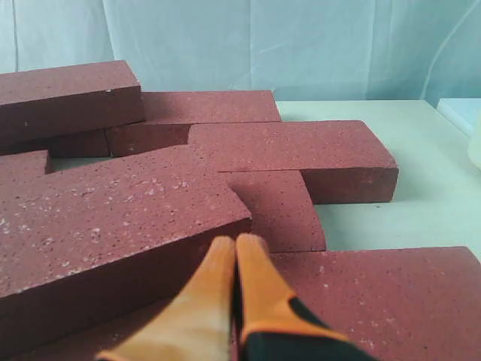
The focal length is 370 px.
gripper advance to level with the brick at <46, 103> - 34cm
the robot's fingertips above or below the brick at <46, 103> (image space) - below
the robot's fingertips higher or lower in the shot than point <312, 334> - higher
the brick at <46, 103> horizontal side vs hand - left
